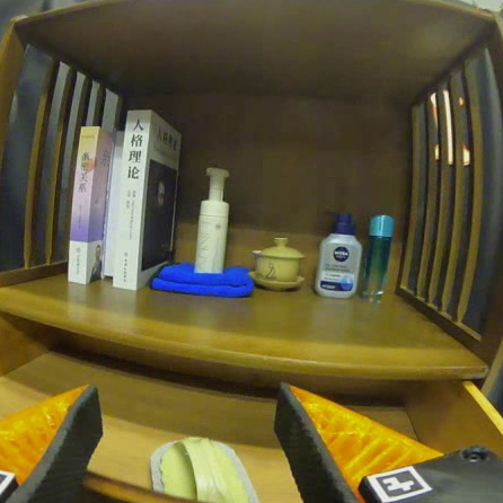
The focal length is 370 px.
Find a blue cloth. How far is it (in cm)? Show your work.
Location: (177, 280)
Edges: (156, 276), (253, 283)
Span in pixels = √((253 - 156)² + (283 - 276)²) = 97 px
Real span ≈ 12.9 cm
Depth = focal length · real span / span in pixels = 370 · 12.9 / 97 = 49.2 cm
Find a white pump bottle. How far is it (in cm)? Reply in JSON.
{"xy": [213, 221], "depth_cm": 53.2}
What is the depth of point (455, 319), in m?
0.326
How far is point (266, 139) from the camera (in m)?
0.607
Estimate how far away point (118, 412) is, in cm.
33.7
